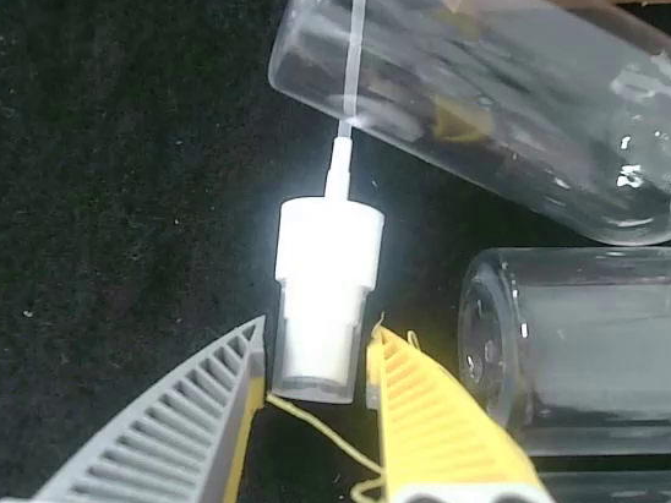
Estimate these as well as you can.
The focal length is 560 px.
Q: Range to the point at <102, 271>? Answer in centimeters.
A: 15.1 centimeters.
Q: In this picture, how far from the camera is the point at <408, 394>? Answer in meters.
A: 0.107 meters.
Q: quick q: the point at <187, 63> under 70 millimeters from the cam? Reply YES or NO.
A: NO.
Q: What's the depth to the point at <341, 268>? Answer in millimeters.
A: 123 millimeters.
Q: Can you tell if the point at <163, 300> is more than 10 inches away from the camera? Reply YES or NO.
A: NO.
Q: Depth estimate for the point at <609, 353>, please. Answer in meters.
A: 0.120 meters.
